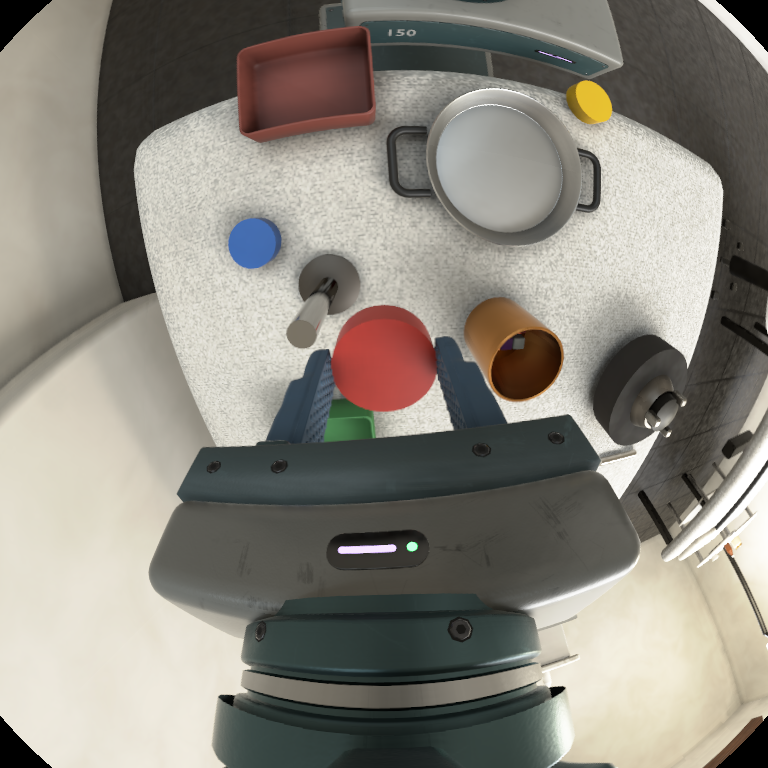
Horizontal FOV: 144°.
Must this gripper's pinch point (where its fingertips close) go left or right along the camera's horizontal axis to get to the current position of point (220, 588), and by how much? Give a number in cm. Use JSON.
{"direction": "left", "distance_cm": 3.1}

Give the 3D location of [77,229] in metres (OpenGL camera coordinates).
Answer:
(-1.163, 0.586, -0.628)

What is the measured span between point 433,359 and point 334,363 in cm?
5.1

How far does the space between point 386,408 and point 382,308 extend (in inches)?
2.20

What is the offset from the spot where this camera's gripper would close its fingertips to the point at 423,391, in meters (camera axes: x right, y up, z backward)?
(0.022, -0.018, -0.004)

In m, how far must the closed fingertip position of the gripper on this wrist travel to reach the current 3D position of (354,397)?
0.03

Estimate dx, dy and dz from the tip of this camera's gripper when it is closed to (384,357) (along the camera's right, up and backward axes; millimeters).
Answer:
(0, 0, 8)

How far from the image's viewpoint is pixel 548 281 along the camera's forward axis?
0.33 m

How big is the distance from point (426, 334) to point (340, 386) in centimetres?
5.4

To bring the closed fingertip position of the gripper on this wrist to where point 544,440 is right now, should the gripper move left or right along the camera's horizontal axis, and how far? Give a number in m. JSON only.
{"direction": "right", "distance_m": 0.041}

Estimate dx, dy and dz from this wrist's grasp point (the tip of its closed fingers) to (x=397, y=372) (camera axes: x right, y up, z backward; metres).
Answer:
(0.007, -0.007, 0.003)

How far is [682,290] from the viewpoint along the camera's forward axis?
321 mm

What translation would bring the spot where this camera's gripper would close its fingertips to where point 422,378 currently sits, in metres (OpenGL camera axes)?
(0.021, -0.010, 0.001)

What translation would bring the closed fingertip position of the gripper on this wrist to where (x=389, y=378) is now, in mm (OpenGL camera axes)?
(3, -10, 1)

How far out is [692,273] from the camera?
0.30m

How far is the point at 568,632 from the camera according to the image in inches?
81.84

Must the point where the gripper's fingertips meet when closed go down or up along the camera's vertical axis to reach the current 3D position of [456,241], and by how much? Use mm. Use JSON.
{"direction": "up", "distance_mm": 144}

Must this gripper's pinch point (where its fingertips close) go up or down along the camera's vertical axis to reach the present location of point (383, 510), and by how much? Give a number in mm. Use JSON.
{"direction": "down", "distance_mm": 39}

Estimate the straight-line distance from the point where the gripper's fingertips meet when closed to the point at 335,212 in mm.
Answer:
216

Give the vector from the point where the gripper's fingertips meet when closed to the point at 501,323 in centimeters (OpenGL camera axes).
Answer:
(11.8, 4.7, -12.5)
